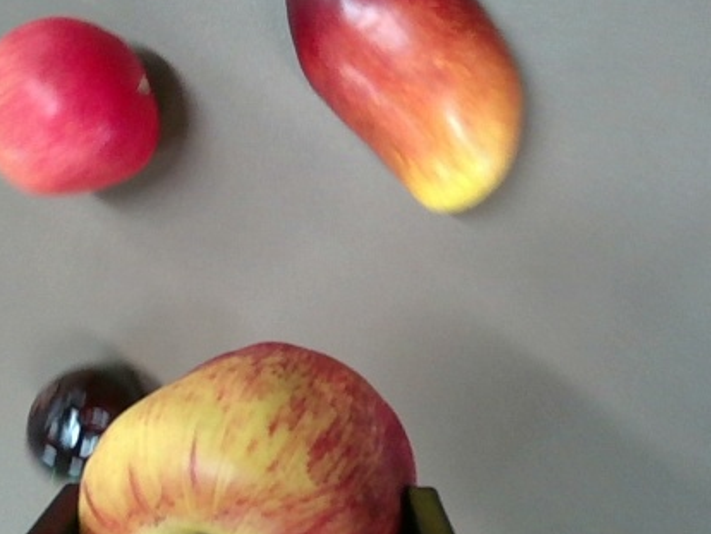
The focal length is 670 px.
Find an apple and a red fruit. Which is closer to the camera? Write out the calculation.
Apple: at (244, 510), depth ~ 11.9 cm
Red fruit: at (62, 105), depth ~ 26.4 cm
Comparison: 11.9 < 26.4
Closer: apple
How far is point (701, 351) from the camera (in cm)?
27.2
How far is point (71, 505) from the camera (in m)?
0.14
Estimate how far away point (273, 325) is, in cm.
32.9
